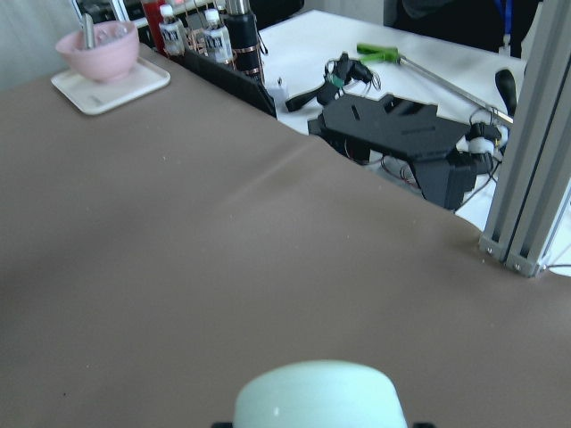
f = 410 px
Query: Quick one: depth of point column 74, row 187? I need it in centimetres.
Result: Point column 74, row 187 sits 71.1 cm from the camera.
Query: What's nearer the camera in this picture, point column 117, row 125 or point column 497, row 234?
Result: Of point column 117, row 125 and point column 497, row 234, the lower depth value goes to point column 497, row 234.
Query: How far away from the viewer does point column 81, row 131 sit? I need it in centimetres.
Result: Point column 81, row 131 is at a depth of 86.4 cm.
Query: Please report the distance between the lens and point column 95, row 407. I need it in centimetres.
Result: The camera is separated from point column 95, row 407 by 41.1 cm.
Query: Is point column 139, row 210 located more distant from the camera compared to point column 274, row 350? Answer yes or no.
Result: yes
